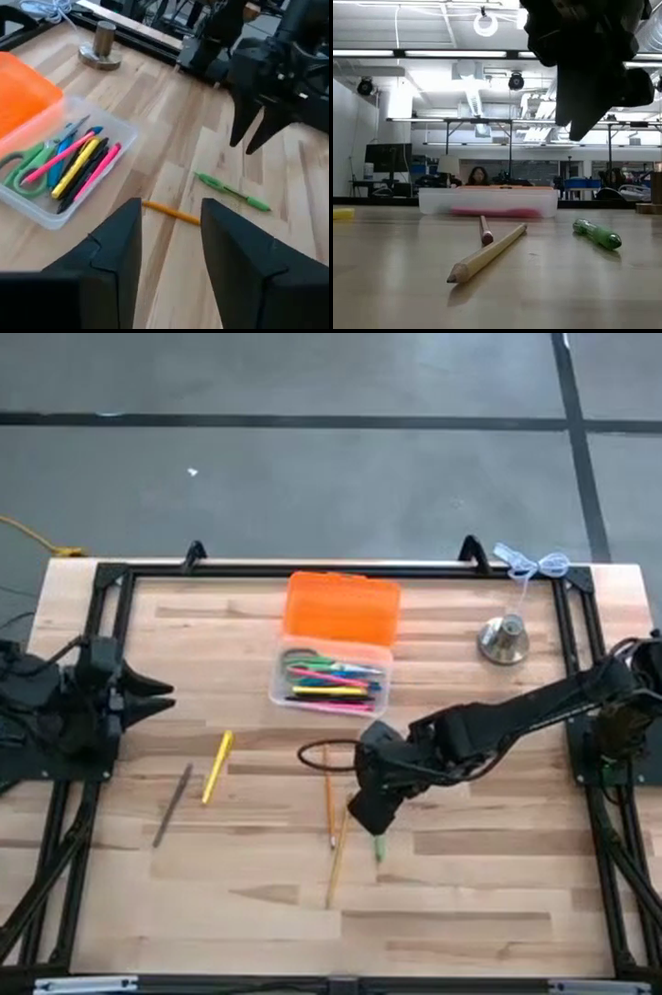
What is the remaining forward travel for the fingers to reach the supply box at (56, 168)?
1) 5.2 inches
2) 11.0 inches
2
distance left right from fingers to the supply box at (56, 168)?
1) left by 5.2 inches
2) right by 5.2 inches
1
